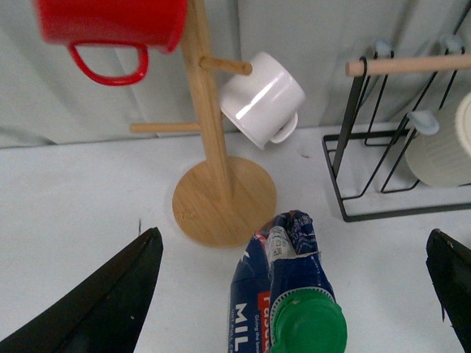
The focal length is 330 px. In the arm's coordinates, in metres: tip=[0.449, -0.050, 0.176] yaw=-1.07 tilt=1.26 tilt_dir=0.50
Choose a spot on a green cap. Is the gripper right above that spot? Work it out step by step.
Green cap: pixel (308, 329)
Where the gripper would land: (278, 289)
Gap right in the picture ≈ 0.011 m
Gap up in the picture ≈ -0.016 m
Picture right, in the arm's axes = (cos(yaw), sin(yaw)) = (cos(-1.07), sin(-1.07)) = (0.480, -0.877)
Picture up, in the arm's axes = (-sin(yaw), cos(yaw)) = (0.877, 0.480)
Move = gap right * picture right + gap up * picture up = 0.011 * (0.480, -0.877) + (-0.016) * (0.877, 0.480) = (-0.009, -0.017) m
Target = tip + move = (0.449, -0.050) + (-0.009, -0.017) = (0.440, -0.067) m
Length of the move = sqrt((-0.009)^2 + (-0.017)^2) = 0.019 m
Lined up (within 0.02 m)? 0.019 < 0.02, so yes
